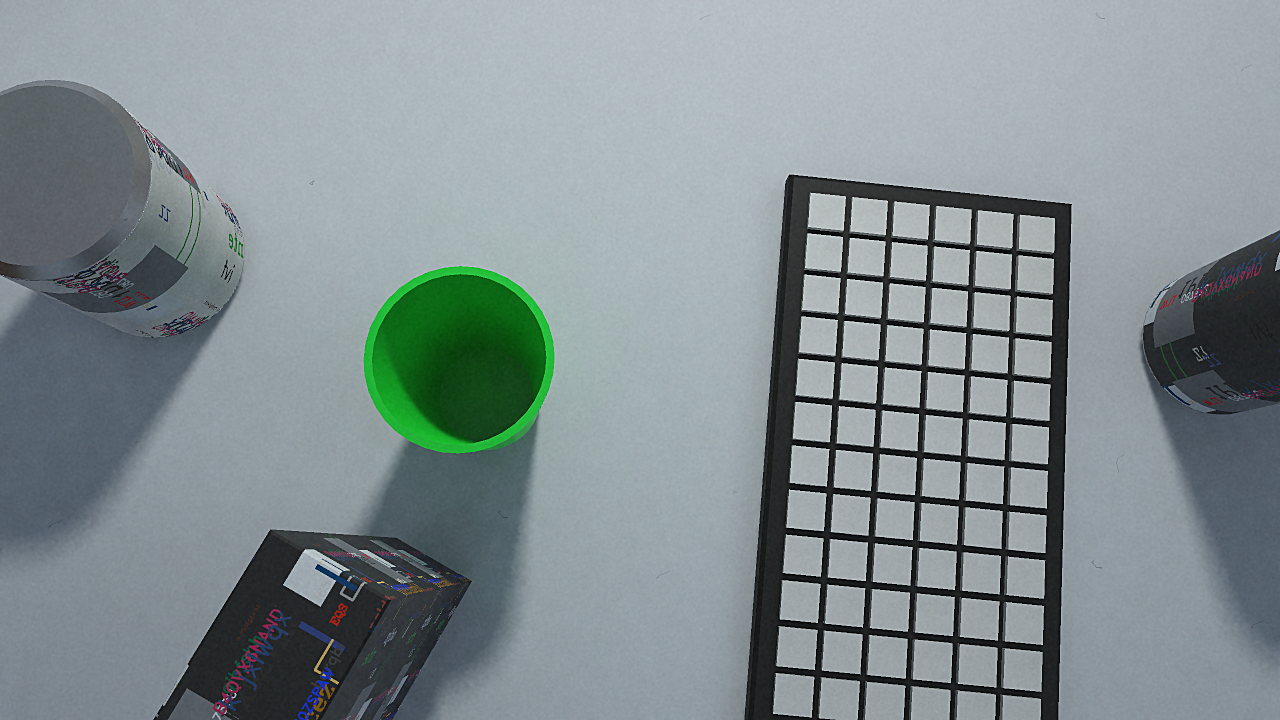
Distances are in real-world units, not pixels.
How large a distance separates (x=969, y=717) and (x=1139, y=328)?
19.4 centimetres

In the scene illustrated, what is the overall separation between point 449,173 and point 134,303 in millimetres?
147

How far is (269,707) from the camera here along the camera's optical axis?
10.96 inches

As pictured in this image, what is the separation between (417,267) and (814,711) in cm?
25.9

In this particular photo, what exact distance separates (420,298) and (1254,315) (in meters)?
0.313

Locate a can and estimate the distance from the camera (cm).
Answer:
(109, 214), 37.3 cm

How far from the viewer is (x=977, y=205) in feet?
1.595

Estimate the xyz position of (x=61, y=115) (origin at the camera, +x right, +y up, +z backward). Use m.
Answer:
(-0.204, 0.086, -0.379)

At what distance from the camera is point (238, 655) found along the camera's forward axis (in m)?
0.280

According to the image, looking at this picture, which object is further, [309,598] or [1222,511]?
[1222,511]

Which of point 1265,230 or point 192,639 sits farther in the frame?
point 1265,230

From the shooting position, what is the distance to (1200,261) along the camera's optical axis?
0.500 metres

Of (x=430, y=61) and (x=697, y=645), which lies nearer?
(x=697, y=645)

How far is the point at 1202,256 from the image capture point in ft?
1.642

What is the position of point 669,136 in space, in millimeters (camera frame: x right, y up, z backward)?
(14, 104, -502)

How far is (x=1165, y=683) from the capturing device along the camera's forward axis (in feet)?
1.528

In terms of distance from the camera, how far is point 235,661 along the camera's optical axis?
280 mm

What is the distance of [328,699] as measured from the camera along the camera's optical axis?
0.917 ft
